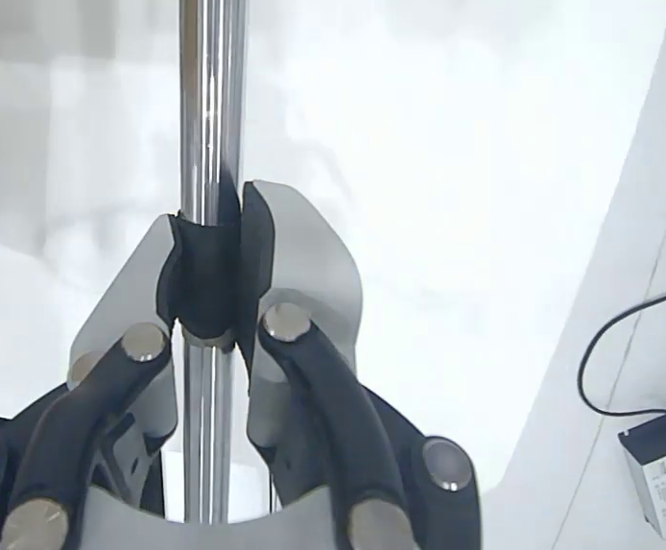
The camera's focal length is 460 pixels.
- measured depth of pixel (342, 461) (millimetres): 75
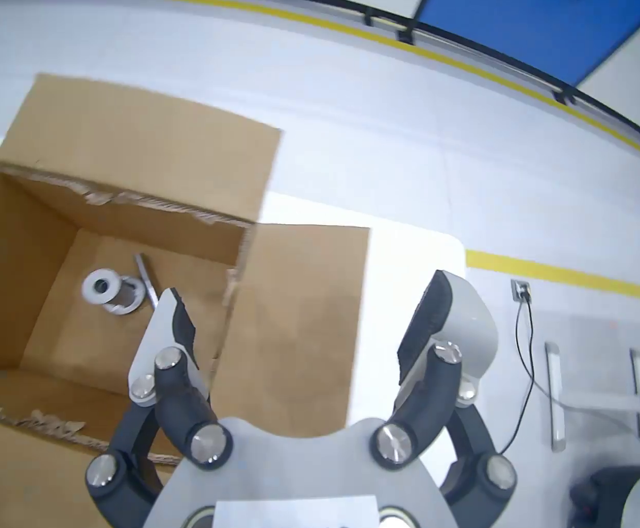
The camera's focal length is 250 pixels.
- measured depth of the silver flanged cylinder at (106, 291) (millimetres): 300
